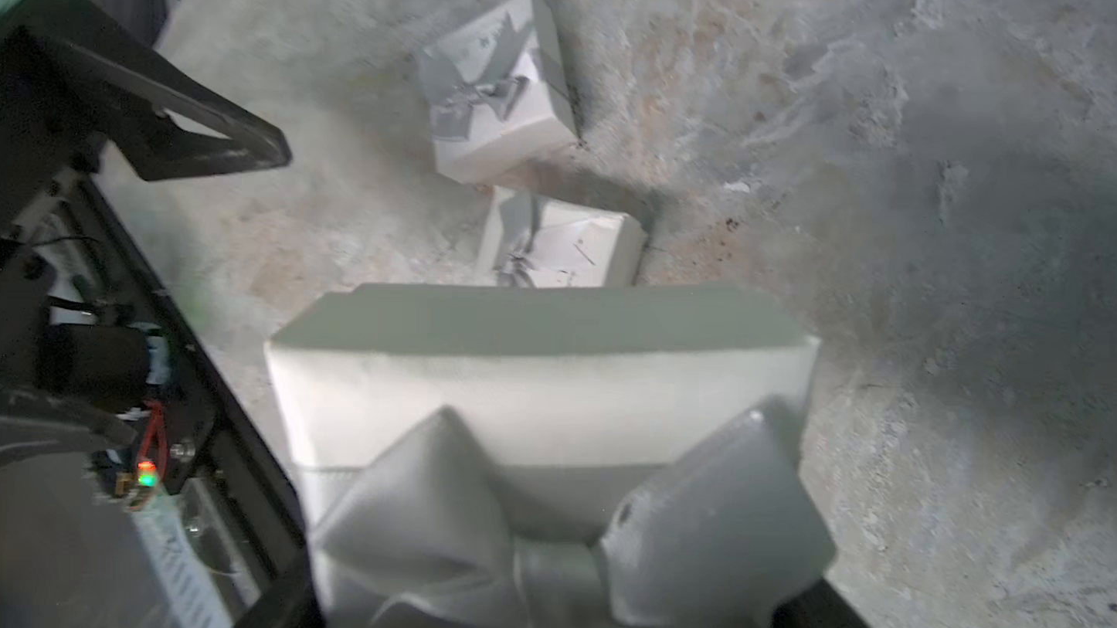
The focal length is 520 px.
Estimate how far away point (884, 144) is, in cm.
22.3
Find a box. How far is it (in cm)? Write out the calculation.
Pixel: (492, 80)
Edges: (427, 100), (562, 74)
Apparent size = sqrt((562 - 427)**2 + (100 - 74)**2) = 137 px
Actual size ~ 7.8 cm
Distance from the camera = focal length * actual size / apparent size = 520 * 7.8 / 137 = 29.6 cm
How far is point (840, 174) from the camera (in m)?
0.23
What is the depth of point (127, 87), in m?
0.19
